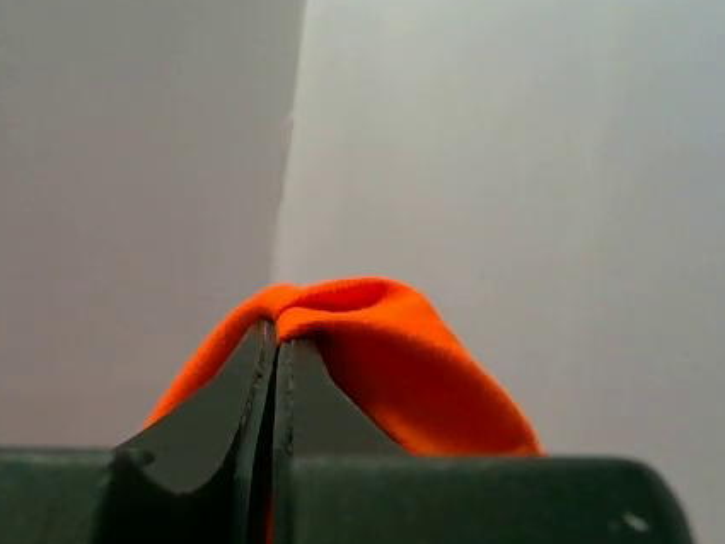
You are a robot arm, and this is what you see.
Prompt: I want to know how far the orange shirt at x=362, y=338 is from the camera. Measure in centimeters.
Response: That's 12.5 centimeters.

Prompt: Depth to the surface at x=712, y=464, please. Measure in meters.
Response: It's roughly 0.339 meters from the lens.

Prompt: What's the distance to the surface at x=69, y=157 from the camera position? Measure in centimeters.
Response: Maybe 44.2 centimeters.

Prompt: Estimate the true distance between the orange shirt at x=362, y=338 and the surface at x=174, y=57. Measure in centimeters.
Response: About 43.1 centimeters, straight-line.

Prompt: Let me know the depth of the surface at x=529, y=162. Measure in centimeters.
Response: About 42.2 centimeters from the camera.

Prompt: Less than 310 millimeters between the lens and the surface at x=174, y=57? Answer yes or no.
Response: No.

